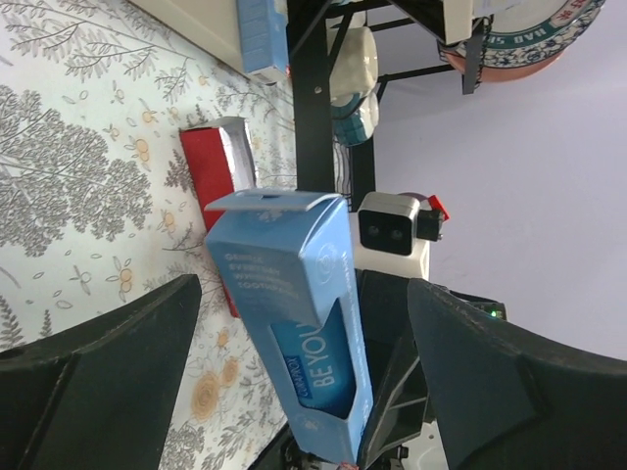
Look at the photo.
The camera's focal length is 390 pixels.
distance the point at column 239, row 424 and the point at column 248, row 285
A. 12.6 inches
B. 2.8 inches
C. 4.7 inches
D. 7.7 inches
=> A. 12.6 inches
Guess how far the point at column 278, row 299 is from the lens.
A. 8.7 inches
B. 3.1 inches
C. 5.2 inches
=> C. 5.2 inches
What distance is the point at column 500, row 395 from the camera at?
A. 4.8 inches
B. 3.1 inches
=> B. 3.1 inches
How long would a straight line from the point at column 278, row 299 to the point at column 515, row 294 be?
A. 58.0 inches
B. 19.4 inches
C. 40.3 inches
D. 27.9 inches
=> D. 27.9 inches
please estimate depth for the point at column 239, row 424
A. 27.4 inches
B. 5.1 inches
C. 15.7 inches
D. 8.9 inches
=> C. 15.7 inches
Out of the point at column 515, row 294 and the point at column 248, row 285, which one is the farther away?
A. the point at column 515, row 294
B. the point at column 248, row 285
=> A. the point at column 515, row 294
